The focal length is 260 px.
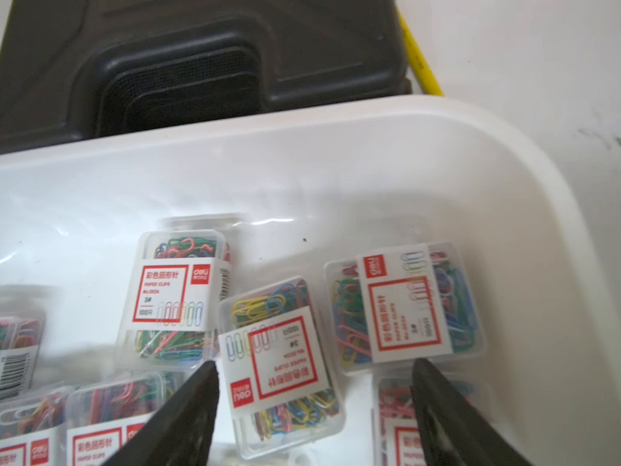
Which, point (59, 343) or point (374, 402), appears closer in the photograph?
point (374, 402)

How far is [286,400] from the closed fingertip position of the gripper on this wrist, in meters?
0.033

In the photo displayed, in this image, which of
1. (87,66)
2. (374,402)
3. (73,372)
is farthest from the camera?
(73,372)

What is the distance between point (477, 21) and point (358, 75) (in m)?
0.143

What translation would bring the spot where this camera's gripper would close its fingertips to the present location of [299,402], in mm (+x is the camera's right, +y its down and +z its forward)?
(-6, 22, 22)

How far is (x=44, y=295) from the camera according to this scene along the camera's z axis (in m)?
0.178

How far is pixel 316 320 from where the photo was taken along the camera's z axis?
0.127 metres

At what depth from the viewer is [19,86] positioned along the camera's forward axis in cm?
14.6

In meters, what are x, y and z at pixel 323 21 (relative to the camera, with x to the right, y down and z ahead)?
(0.006, -0.094, 0.122)

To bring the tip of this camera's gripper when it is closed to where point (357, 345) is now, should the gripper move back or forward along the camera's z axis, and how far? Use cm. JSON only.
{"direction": "forward", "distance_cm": 2.7}

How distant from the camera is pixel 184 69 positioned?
141mm

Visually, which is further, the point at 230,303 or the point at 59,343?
the point at 59,343

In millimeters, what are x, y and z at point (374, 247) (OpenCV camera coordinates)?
(37, 8, 152)

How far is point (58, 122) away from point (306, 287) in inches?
5.87

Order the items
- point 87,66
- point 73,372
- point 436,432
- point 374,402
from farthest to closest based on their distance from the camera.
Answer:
point 73,372 > point 87,66 > point 374,402 > point 436,432

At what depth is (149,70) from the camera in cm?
14.0

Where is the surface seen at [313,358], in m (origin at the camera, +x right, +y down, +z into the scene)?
(0.002, 0.054, 0.120)

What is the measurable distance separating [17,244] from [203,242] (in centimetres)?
12.6

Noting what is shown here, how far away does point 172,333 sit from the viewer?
13.7 centimetres

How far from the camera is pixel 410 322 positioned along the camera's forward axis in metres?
0.121

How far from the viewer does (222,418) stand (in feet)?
0.484

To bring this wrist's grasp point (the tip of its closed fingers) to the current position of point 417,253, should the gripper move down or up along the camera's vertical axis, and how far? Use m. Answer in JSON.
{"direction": "up", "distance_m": 0.040}

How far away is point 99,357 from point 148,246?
0.249 feet

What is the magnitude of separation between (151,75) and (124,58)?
1.5 cm

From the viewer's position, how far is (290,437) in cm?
11.9

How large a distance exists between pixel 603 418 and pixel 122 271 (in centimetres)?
23.4

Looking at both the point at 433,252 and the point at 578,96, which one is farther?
the point at 578,96
